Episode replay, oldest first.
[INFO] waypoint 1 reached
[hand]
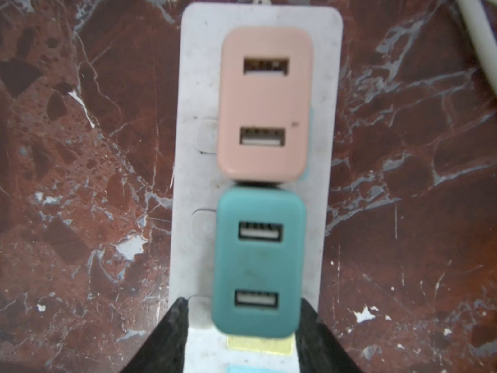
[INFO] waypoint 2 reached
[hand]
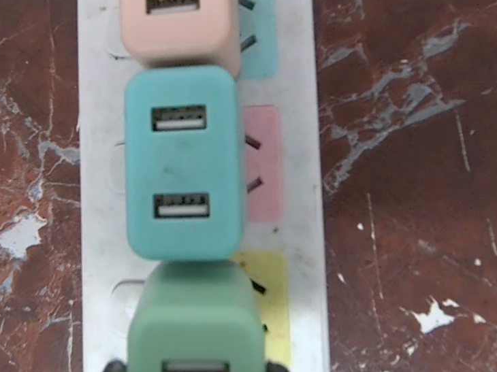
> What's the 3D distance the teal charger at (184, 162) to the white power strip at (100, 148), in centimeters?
The distance is about 5.9 centimetres.
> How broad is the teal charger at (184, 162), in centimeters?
Just about 2.6 centimetres.
